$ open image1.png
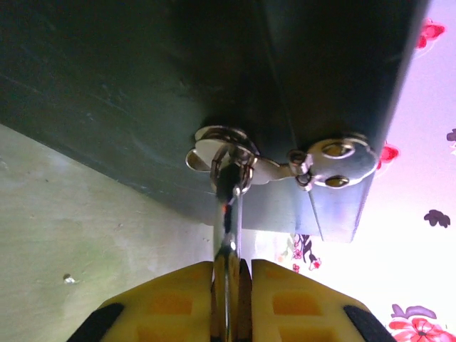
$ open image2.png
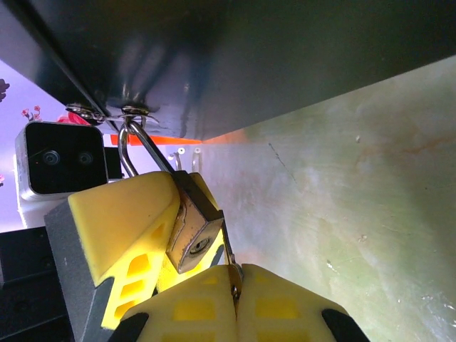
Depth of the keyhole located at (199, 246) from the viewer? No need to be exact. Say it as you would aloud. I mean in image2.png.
ninety-eight millimetres
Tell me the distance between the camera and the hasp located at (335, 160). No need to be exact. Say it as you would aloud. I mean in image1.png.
seventy millimetres
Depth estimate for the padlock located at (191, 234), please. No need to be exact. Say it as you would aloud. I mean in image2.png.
ninety-three millimetres
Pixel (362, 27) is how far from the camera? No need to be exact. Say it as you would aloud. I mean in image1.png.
thirty-nine millimetres
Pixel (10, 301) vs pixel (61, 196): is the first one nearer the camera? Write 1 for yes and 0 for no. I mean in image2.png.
1
